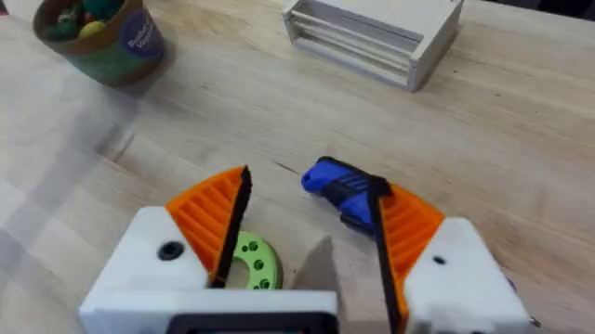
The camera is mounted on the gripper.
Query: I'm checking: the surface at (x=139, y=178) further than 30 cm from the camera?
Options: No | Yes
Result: Yes
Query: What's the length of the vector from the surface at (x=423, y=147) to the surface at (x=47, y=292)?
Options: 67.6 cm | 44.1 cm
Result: 44.1 cm
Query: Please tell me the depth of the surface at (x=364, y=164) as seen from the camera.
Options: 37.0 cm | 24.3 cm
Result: 37.0 cm
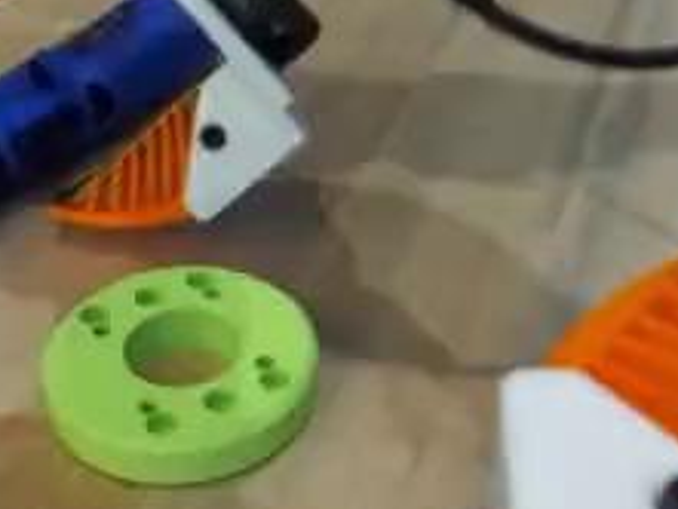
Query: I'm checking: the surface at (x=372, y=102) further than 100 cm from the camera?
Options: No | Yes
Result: No
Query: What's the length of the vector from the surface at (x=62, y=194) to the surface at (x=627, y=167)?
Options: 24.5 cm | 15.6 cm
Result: 24.5 cm
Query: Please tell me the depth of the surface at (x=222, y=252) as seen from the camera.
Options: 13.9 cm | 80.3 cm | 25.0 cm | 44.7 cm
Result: 44.7 cm
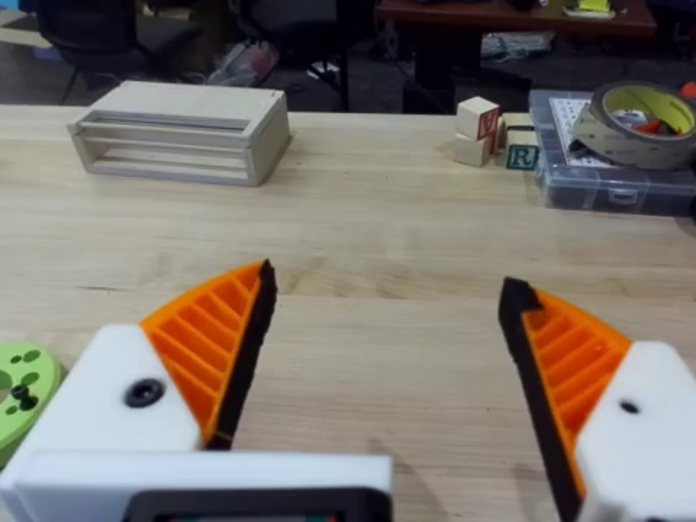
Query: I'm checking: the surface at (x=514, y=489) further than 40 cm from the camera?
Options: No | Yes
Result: No
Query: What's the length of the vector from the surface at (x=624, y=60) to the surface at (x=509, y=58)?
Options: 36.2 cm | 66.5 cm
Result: 66.5 cm
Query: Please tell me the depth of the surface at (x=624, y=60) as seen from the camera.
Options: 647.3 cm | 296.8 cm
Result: 296.8 cm
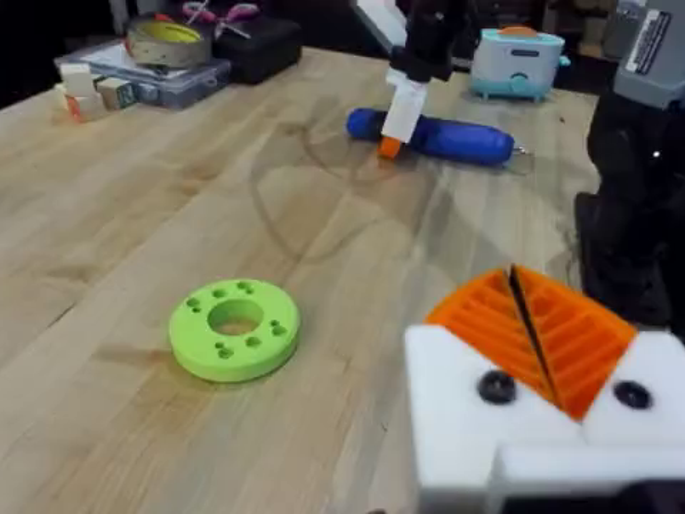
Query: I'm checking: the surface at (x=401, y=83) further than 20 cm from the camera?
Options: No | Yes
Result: Yes
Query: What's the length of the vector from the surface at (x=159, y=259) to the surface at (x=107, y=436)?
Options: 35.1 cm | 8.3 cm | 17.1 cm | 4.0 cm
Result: 17.1 cm
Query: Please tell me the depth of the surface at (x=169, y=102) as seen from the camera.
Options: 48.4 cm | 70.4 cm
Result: 70.4 cm
